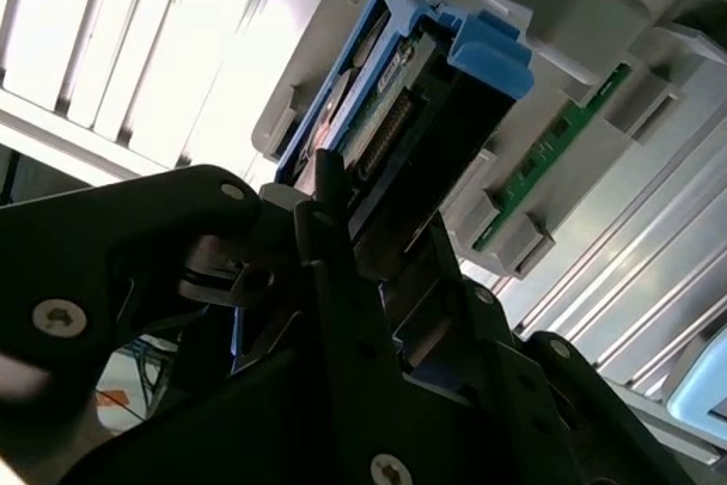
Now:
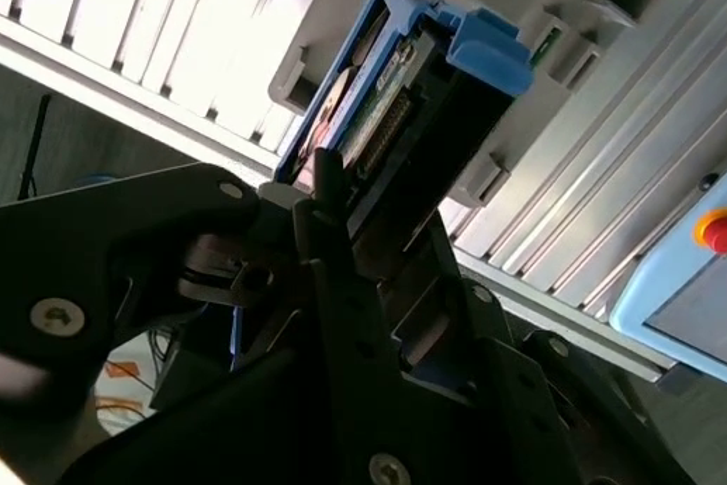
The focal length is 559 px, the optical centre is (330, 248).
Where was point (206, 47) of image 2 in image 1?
[172, 84]
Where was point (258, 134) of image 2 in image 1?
hidden
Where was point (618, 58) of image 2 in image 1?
[696, 100]
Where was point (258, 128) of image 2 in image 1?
hidden
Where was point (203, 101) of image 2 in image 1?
[171, 150]
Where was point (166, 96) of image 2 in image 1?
[125, 143]
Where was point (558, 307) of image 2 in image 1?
hidden
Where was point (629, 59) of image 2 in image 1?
[707, 99]
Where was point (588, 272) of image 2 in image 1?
[640, 346]
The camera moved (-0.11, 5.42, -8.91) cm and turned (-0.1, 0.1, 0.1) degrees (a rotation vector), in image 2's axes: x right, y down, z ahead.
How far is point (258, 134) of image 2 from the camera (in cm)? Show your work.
Match in image 1: hidden, so can't triangulate
Estimated depth ≈ 46.1 cm
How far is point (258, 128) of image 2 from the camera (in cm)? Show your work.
Match in image 1: hidden, so can't triangulate
Estimated depth ≈ 45.8 cm
